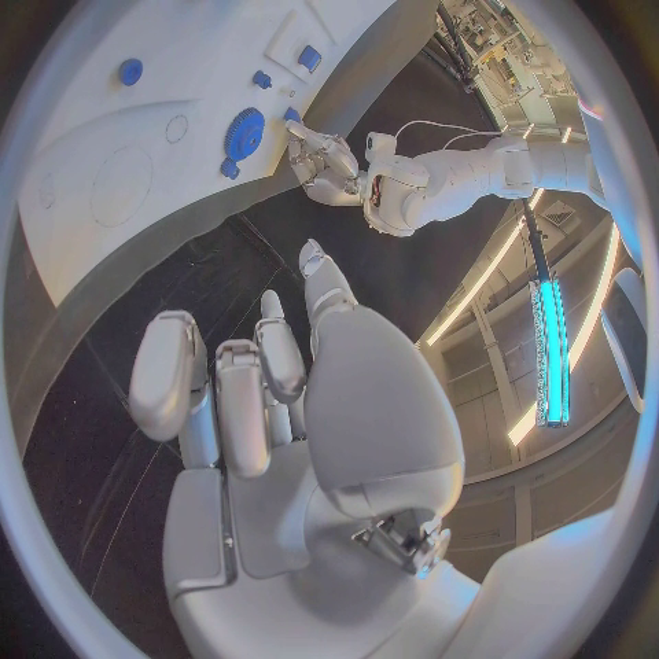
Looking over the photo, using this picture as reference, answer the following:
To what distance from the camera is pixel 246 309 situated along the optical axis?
2.464 feet

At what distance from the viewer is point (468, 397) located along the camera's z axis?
2.248m

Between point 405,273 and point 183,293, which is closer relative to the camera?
point 183,293

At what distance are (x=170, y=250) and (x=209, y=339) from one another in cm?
52.4

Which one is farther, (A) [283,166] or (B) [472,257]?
(B) [472,257]

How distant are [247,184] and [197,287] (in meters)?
0.492

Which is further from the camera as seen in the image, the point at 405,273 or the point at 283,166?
the point at 405,273

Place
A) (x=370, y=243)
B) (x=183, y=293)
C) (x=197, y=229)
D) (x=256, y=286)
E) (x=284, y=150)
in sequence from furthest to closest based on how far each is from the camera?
(x=370, y=243) > (x=256, y=286) > (x=183, y=293) > (x=284, y=150) > (x=197, y=229)

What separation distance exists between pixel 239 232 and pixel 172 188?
2.051 ft

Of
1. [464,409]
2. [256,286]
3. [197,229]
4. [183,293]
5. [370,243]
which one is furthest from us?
[464,409]

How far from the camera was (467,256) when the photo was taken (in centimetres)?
104.5

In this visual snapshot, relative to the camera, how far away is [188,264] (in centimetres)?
58.4

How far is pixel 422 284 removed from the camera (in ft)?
3.629

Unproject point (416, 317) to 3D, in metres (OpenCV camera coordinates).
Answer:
(0.660, -0.064, 1.216)

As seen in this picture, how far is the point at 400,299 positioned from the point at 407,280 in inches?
4.38

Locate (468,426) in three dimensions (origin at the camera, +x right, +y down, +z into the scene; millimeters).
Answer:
(2158, 1157, 2110)

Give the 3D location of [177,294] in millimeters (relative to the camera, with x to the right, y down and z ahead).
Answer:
(-549, -104, 567)

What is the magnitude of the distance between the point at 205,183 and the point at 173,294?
557mm

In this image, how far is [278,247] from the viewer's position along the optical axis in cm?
80.3

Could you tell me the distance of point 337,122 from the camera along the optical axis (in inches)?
15.09

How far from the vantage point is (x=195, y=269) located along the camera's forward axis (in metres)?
0.604

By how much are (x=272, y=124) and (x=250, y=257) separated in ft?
1.932

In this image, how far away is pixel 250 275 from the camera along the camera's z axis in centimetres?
75.3
